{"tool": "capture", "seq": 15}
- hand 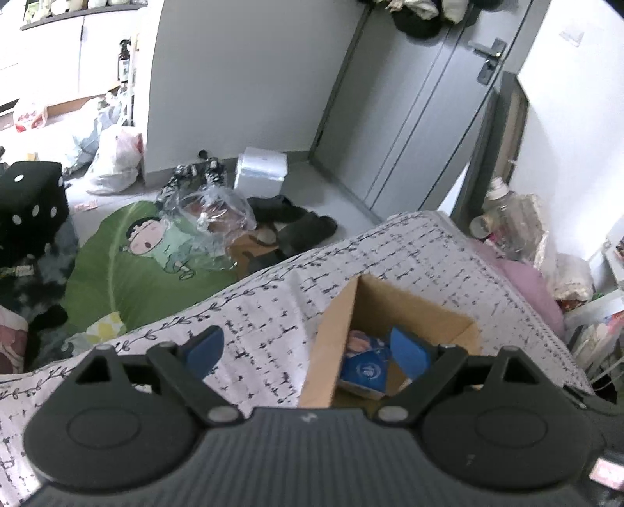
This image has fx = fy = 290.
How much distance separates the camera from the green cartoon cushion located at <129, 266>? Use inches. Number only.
32
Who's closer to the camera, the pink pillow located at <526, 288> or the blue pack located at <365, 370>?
blue pack
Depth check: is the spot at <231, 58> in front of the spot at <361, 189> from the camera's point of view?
yes
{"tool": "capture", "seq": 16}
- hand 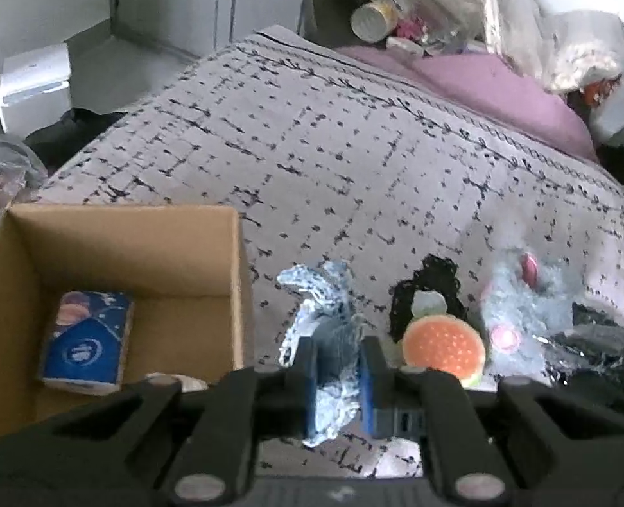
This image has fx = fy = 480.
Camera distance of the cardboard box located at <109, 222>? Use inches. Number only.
11
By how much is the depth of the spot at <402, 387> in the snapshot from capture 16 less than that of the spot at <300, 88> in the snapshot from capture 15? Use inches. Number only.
44
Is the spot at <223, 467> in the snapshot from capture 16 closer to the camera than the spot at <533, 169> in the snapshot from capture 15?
yes
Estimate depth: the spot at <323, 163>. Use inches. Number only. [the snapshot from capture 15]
61
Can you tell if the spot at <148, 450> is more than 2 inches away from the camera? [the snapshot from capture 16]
yes
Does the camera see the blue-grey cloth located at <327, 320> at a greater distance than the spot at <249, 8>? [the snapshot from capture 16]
no
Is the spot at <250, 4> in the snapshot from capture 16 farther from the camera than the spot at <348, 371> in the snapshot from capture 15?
yes
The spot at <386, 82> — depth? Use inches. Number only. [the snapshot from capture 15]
44
